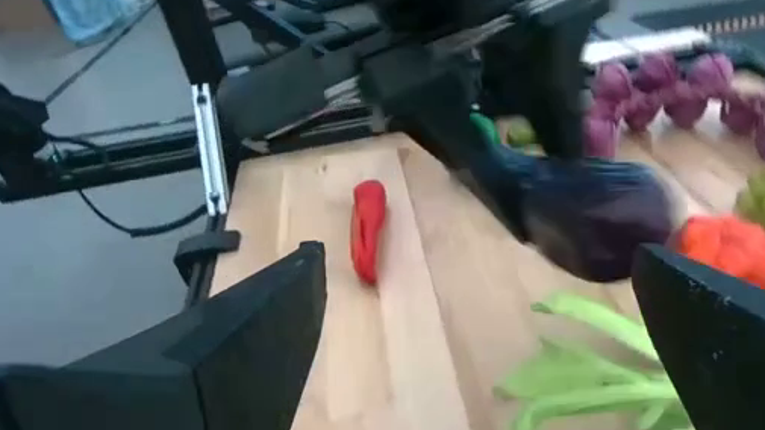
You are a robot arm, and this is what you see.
**Question:** how far to the eggplant near (590, 218) from the fingertips
No need to be exact. Say it as you would aloud.
**Answer:** Five centimetres

**Question:** how far to the red chili near (365, 229) from the fingertips
No need to be exact. Say it as you would aloud.
**Answer:** Thirty-five centimetres

